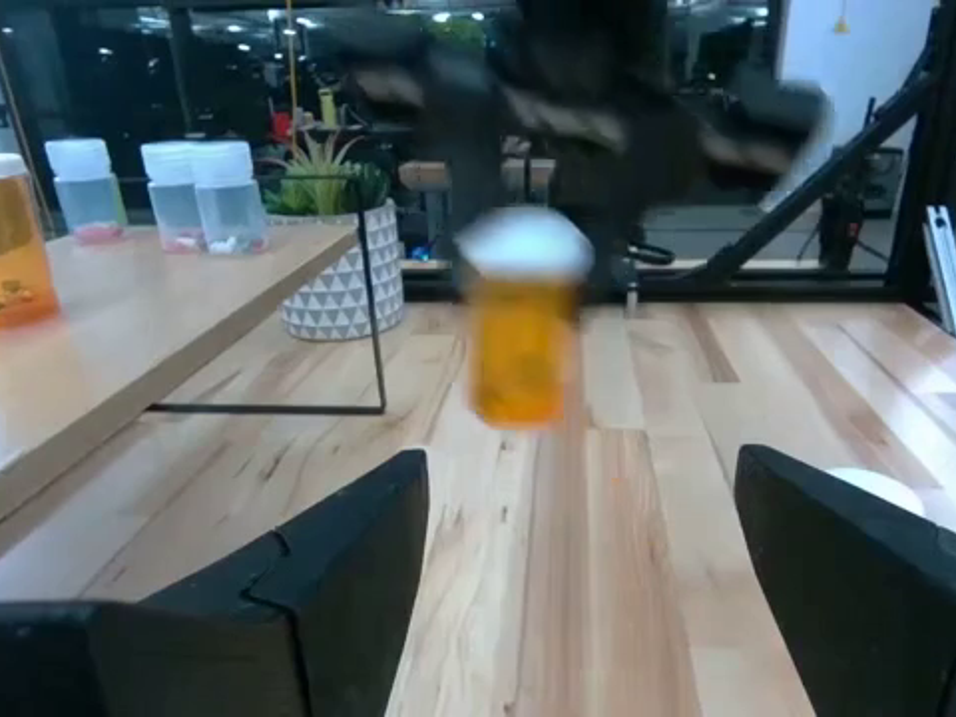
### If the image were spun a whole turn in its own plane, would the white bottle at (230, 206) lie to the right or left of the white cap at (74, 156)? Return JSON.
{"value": "right"}

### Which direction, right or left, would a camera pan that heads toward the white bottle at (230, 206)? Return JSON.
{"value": "left"}

